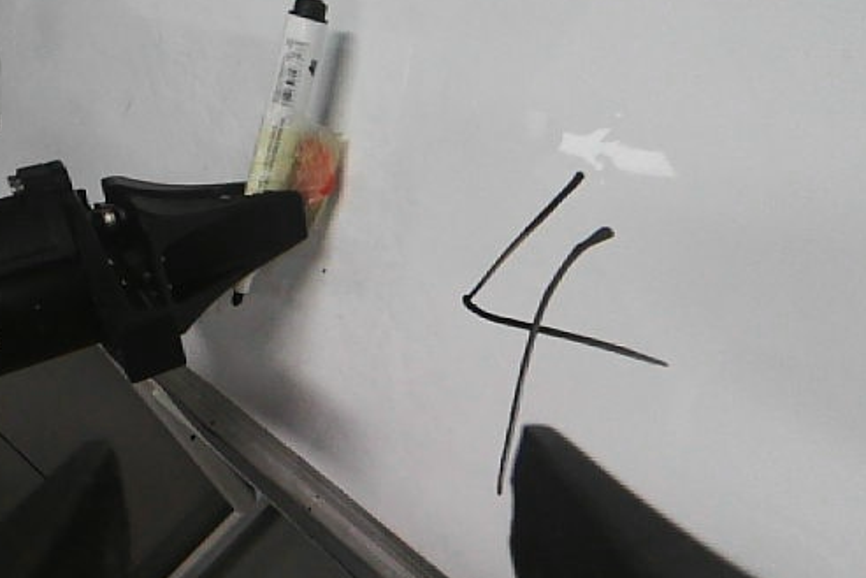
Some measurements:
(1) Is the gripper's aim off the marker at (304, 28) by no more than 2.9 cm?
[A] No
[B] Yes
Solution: A
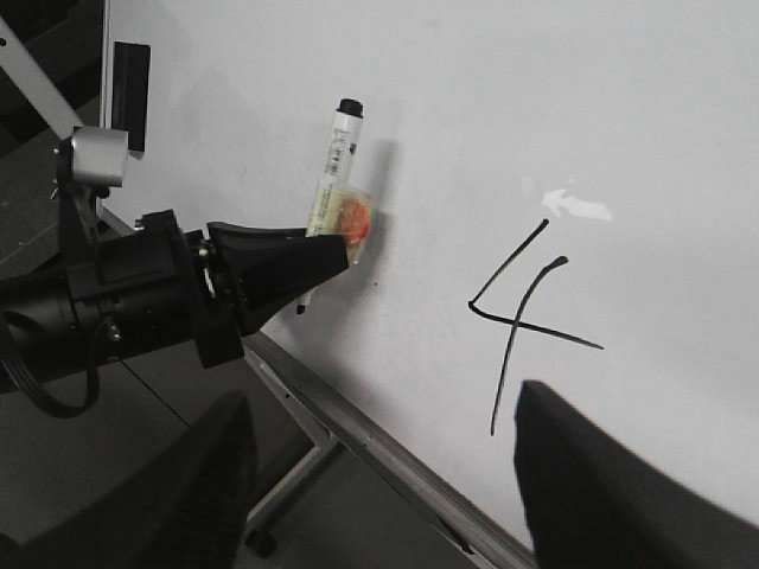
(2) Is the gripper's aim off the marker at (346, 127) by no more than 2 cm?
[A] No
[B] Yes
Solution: A
